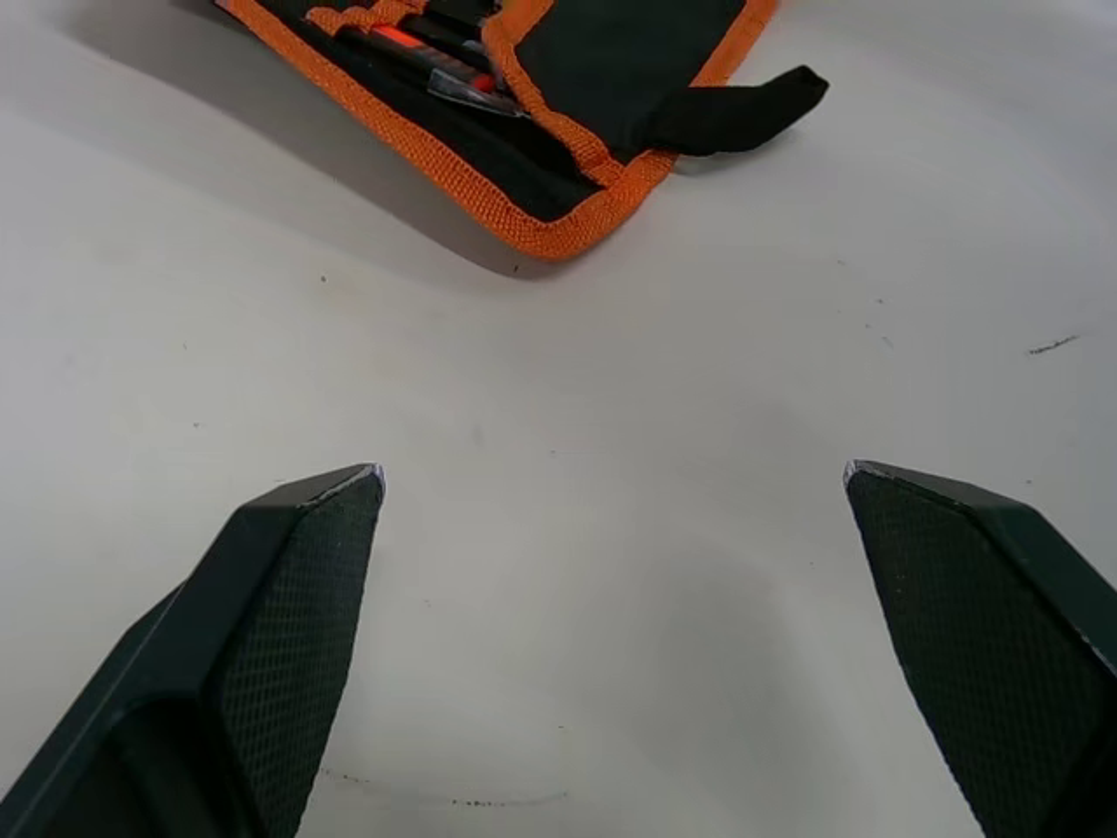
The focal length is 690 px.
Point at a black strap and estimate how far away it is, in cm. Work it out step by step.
Position in the image: (700, 121)
Endpoints: (732, 88), (744, 150)
Apparent size = sqrt((744 - 732)^2 + (150 - 88)^2) = 63 px
Physical size ≈ 1.6 cm
Distance = focal length * physical size / apparent size = 690 * 1.6 / 63 = 17.5 cm
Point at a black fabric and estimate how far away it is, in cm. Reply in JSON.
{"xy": [603, 60], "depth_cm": 19.5}
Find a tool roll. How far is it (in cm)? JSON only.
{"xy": [545, 112], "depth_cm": 17.6}
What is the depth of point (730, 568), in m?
0.128
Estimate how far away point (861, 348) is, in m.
0.165
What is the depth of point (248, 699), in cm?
6.1
